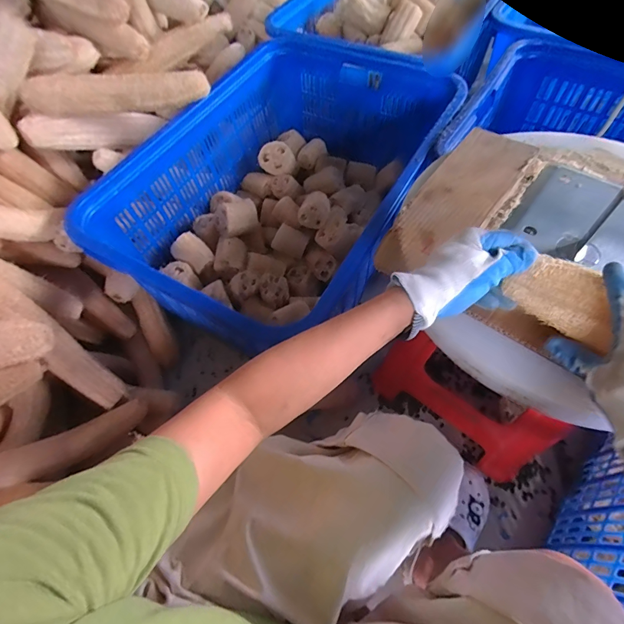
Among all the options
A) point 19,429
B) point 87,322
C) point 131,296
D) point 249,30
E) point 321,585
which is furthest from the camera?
point 249,30

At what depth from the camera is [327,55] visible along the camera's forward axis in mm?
1033

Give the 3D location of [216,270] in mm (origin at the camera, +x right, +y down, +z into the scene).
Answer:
(-249, -108, 950)

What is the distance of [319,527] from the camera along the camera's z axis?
1.173 feet

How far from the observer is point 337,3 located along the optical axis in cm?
134.3

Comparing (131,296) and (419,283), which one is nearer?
(419,283)

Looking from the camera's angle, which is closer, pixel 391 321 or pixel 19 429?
pixel 391 321

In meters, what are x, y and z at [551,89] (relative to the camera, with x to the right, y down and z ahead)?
(0.651, -0.604, 0.996)

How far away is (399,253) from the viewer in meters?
0.485

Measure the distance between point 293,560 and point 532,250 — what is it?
1.287 ft

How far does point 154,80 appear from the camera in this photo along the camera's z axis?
86.1 cm

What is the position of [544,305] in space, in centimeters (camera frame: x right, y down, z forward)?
(23.5, -0.7, 36.9)

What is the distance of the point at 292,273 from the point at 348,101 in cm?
57.2

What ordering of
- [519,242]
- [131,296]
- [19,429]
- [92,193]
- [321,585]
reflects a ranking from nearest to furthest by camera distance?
[321,585]
[519,242]
[19,429]
[92,193]
[131,296]

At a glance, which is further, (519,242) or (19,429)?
(19,429)

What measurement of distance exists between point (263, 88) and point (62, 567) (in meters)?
1.187

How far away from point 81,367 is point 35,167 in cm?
52.9

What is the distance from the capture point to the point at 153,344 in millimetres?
961

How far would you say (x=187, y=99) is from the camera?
897 mm

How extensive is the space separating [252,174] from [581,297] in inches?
37.55

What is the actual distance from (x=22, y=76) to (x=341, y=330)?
0.973 metres

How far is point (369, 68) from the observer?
3.379ft

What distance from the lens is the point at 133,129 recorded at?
40.20 inches
